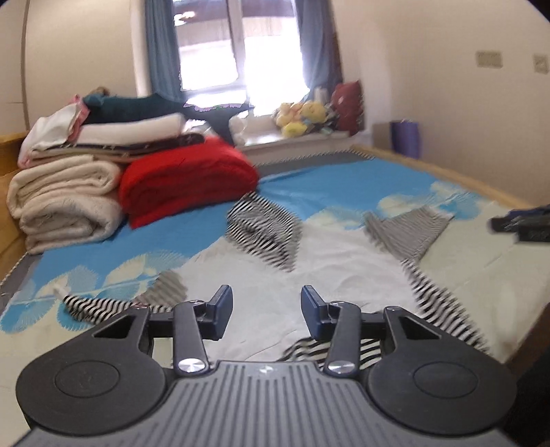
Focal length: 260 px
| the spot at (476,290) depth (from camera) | 0.41 m |
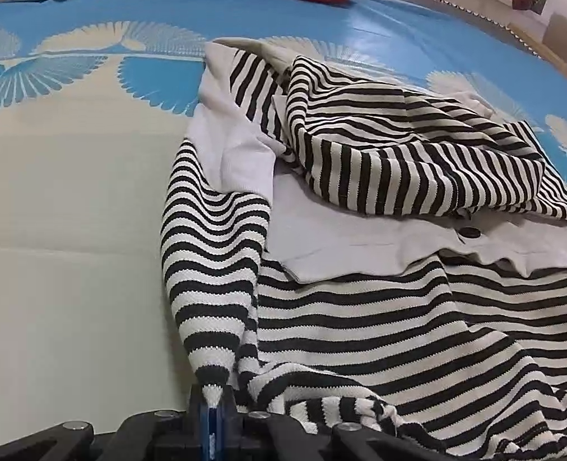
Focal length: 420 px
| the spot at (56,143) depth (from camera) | 0.36 m |
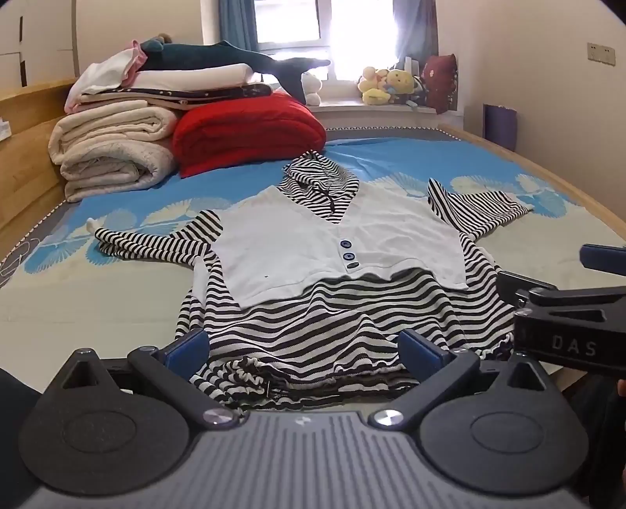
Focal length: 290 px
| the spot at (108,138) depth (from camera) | 0.87 m |
